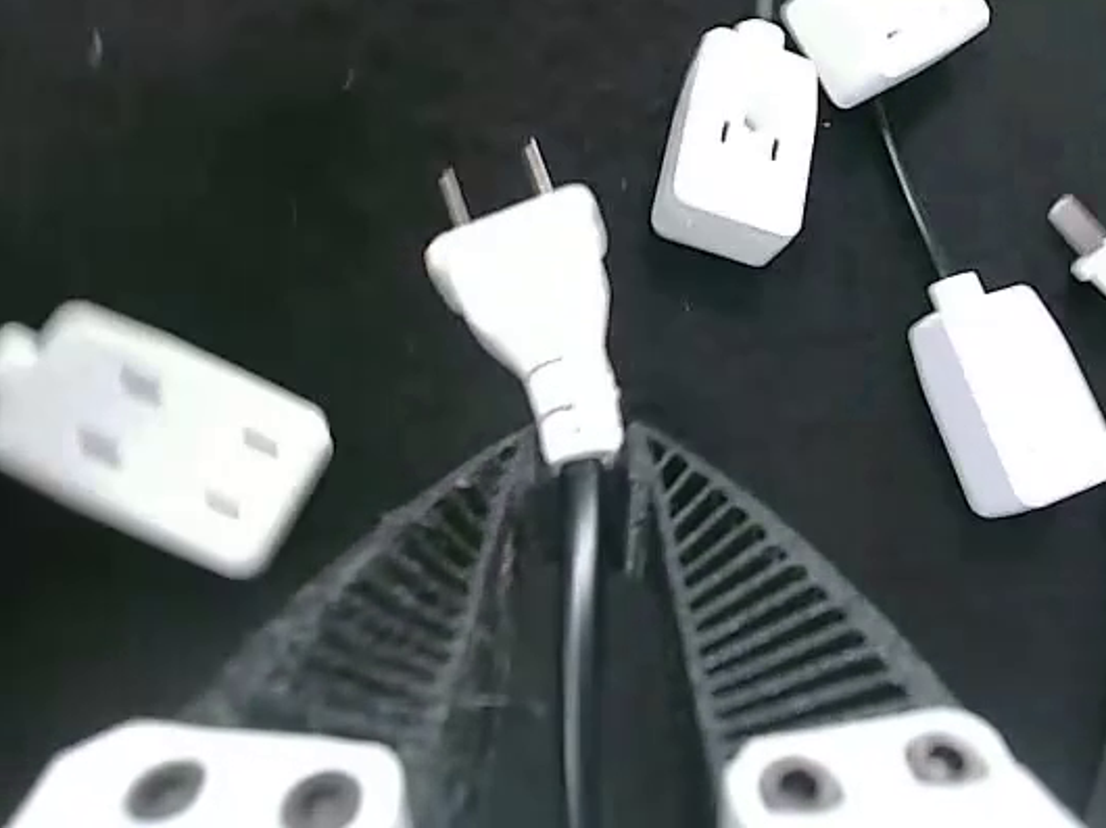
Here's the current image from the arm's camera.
Measured point to point, the white socket at x=737, y=140 and the white two-prong plug at x=526, y=280 are 90 millimeters apart.
The longest visible dimension of the white socket at x=737, y=140 is 54 millimeters.
A grasp on the white socket at x=737, y=140 requires a jaw opening of about 31 millimeters.
The white socket at x=737, y=140 appears at a camera distance of 199 millimeters.
